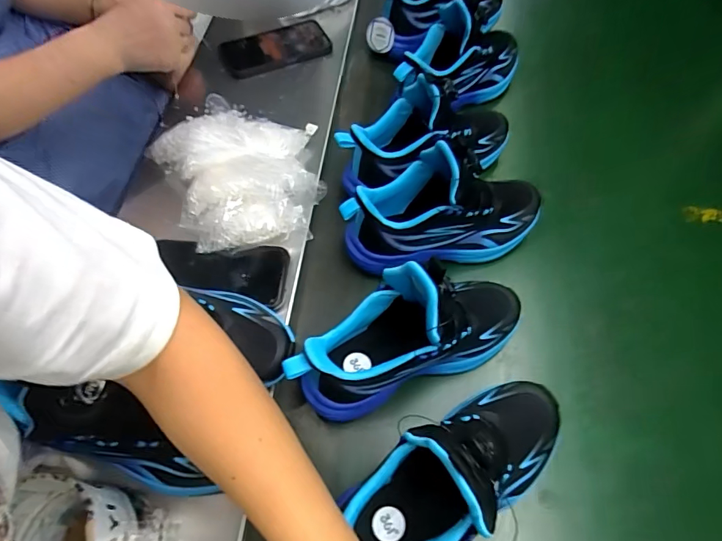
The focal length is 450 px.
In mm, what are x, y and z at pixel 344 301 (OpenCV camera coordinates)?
(-20, 37, 532)

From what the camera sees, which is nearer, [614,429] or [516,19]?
[614,429]

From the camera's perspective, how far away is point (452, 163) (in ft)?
1.410

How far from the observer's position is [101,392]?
1.045 feet

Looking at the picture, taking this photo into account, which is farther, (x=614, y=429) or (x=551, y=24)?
(x=551, y=24)

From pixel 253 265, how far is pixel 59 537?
0.977ft

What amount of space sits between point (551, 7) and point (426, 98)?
0.727 metres

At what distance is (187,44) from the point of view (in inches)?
21.02

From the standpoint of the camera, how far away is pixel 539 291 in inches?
20.86

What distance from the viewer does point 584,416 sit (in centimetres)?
47.1

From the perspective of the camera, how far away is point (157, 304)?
0.816 ft

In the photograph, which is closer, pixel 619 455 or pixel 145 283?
pixel 145 283

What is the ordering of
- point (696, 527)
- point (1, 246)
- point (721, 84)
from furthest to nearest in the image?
point (721, 84) > point (696, 527) > point (1, 246)

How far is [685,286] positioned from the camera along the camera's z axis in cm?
54.6

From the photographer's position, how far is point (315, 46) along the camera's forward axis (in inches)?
29.93

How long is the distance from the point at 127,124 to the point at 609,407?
77.4cm

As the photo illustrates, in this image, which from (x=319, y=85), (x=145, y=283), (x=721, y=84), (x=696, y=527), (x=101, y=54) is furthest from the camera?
(x=721, y=84)

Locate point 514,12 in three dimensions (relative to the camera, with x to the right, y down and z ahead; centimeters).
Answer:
(36.0, -60.8, 107.0)

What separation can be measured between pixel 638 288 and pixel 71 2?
883mm

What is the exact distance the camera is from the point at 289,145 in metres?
0.590

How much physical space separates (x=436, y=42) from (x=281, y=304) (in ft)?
1.442

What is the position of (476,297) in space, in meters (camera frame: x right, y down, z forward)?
(0.120, 0.028, 0.471)

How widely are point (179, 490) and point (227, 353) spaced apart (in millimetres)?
200
